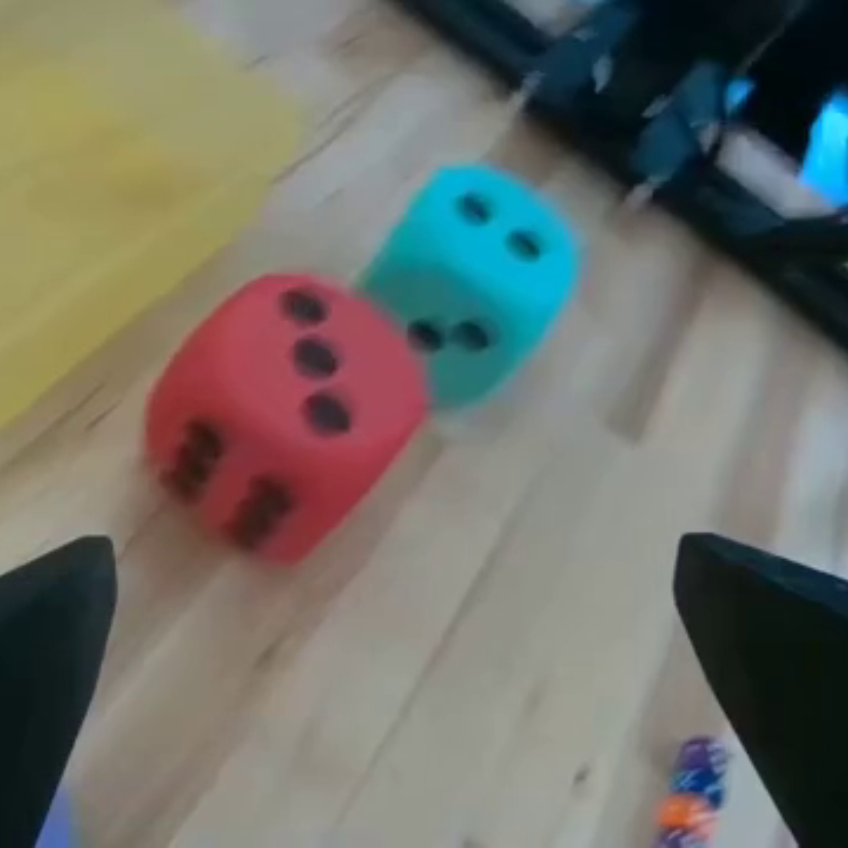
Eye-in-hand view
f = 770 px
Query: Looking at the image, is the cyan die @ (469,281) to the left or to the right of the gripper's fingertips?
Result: Right
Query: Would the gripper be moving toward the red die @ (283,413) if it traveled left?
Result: Yes
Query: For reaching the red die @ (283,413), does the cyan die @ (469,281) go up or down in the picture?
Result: Down
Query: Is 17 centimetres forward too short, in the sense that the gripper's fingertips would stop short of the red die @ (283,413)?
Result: No
